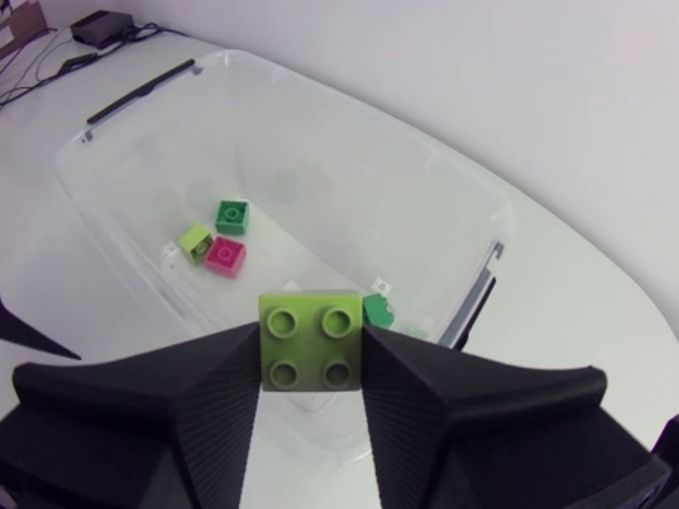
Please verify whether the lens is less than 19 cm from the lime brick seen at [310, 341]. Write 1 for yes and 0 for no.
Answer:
1
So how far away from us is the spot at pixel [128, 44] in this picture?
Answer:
60.5 cm.
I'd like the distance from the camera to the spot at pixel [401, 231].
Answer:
26.7 cm.
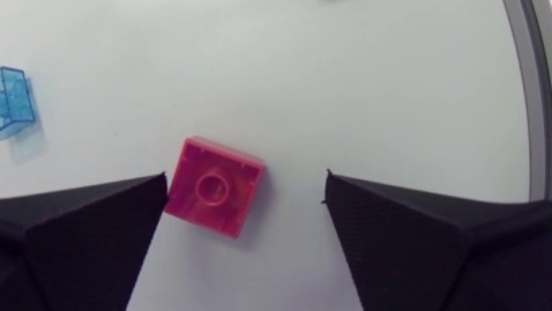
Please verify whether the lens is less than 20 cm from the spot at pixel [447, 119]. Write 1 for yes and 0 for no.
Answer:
1
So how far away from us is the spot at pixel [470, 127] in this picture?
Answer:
13.9 cm.
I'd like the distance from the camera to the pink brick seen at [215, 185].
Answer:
12.1 cm.
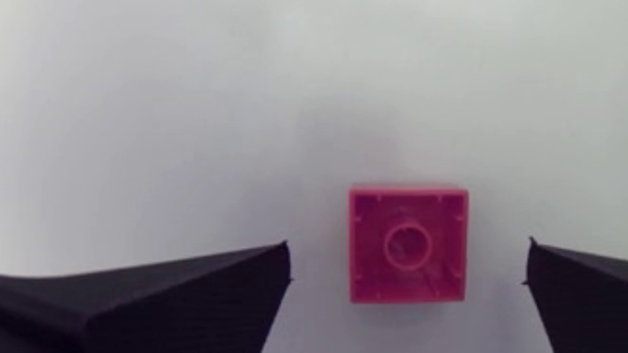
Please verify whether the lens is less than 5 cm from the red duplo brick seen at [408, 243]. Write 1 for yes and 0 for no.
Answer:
0
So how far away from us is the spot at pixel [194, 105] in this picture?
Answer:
13.8 cm.
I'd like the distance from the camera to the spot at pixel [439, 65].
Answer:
12.8 cm.
